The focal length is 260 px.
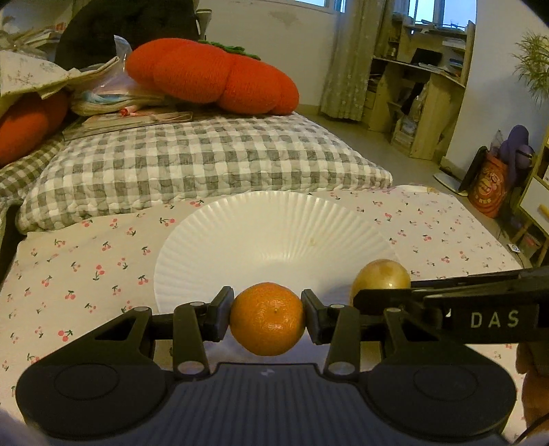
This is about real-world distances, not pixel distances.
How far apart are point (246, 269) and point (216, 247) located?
3.5 centimetres

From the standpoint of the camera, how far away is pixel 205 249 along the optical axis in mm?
225

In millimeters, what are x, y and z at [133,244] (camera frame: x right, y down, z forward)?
(-144, 10, 252)

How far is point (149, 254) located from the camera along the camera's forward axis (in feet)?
0.81

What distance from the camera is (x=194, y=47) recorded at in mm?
344

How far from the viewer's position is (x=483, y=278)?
13.1 cm

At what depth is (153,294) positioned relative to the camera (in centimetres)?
21.2

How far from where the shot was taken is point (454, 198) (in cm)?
43.3

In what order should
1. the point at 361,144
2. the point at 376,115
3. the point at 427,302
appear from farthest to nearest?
the point at 376,115, the point at 361,144, the point at 427,302

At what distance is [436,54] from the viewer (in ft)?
4.47

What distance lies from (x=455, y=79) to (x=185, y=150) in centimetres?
192.9

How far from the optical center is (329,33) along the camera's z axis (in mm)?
1691

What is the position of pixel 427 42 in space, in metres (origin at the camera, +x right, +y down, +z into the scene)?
(1.396, -1.675, 1.406)

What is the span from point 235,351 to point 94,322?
0.441ft

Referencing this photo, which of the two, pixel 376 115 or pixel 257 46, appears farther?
pixel 376 115

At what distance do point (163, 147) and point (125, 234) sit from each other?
0.414 ft

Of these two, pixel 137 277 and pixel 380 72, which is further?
pixel 380 72

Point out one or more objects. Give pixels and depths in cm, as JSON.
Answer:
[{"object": "white paper plate", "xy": [271, 223], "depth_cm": 26.3}, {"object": "orange mandarin", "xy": [268, 318], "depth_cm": 11.9}, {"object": "cherry-print sheet", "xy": [86, 257], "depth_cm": 23.0}]
